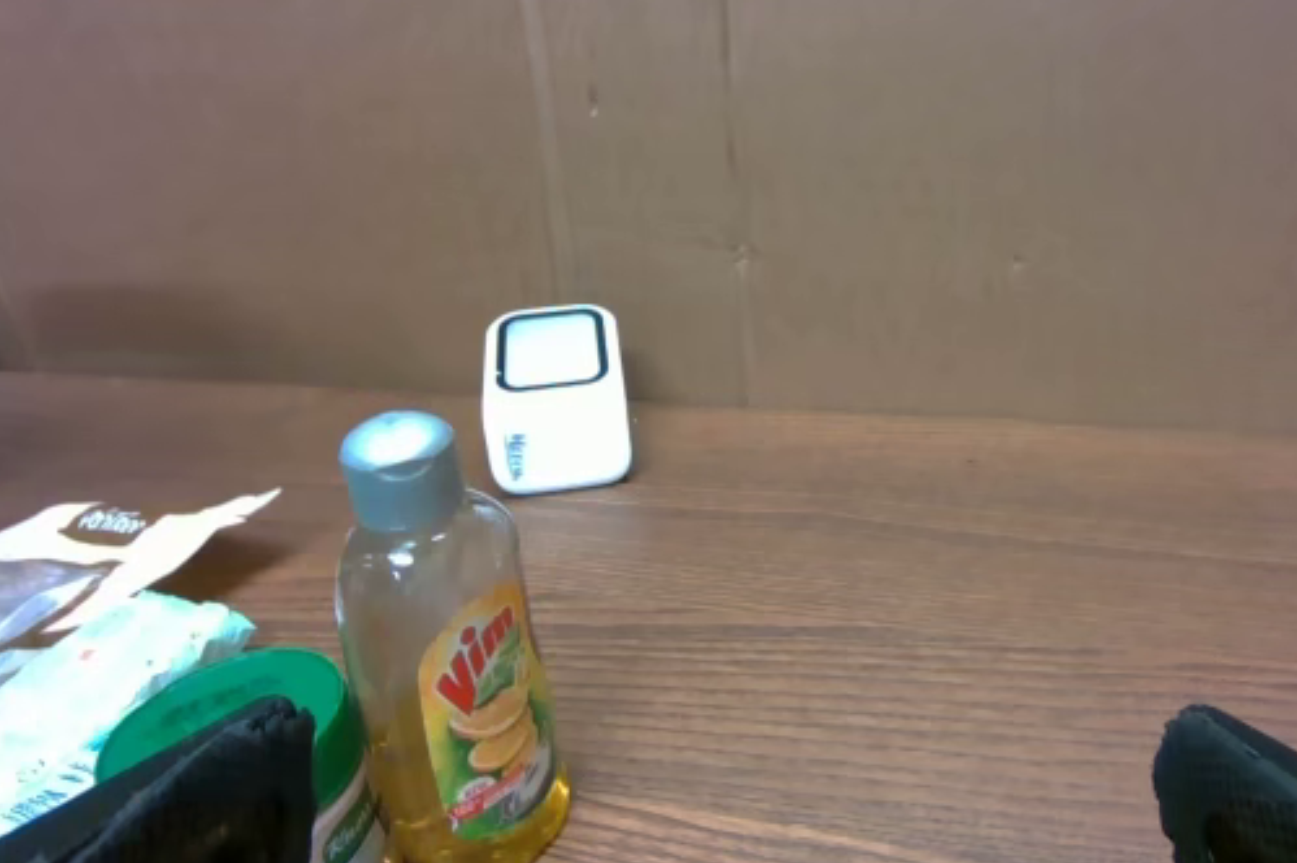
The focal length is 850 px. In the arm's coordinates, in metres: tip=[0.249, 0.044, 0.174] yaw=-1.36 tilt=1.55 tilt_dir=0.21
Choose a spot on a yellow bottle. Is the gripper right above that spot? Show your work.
Yellow bottle: at (432, 599)
Spot straight below the gripper: below the picture
Gap right in the picture ≈ -0.097 m
Gap up in the picture ≈ 0.128 m
Picture right, in the arm's axes = (cos(yaw), sin(yaw)) = (cos(-1.36), sin(-1.36)) = (0.209, -0.978)
Picture up, in the arm's axes = (-sin(yaw), cos(yaw)) = (0.978, 0.209)
Move = gap right × picture right + gap up × picture up = -0.097 × (0.209, -0.978) + 0.128 × (0.978, 0.209) = (0.105, 0.122) m
Goal = tip + move = (0.249, 0.044) + (0.105, 0.122) = (0.354, 0.166) m
Distance to move = √(0.105² + 0.122²) = 0.161 m
Lined up (within 0.02 m)? 0.161 ≥ 0.02, so no
